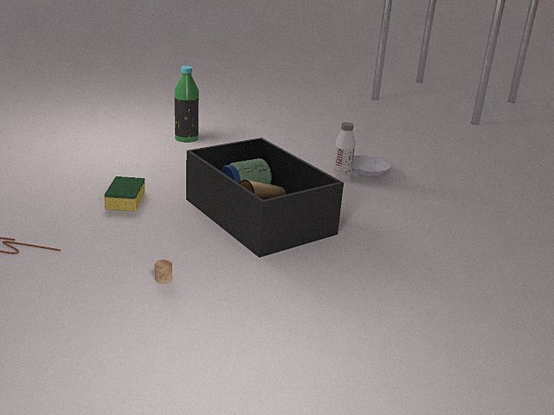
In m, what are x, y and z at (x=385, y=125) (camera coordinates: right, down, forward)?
(0.350, -0.264, 2.043)

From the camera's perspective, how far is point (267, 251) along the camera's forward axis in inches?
48.73

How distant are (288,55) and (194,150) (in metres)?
1.619

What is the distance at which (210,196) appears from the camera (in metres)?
1.346

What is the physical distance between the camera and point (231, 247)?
4.138 feet

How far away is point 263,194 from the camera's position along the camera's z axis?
50.84 inches

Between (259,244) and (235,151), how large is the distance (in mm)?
323

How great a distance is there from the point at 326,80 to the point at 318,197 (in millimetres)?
1357

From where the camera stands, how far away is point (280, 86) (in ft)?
7.895

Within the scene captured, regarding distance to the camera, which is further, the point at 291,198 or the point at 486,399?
the point at 291,198

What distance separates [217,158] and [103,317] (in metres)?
0.530

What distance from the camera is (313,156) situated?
5.754 ft

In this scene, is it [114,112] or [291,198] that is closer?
[291,198]

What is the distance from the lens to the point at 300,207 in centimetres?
124.4

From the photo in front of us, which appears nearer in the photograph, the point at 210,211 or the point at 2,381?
the point at 2,381

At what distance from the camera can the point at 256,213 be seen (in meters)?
1.206

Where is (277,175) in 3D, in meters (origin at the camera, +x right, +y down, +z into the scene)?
(0.001, -0.075, 1.470)
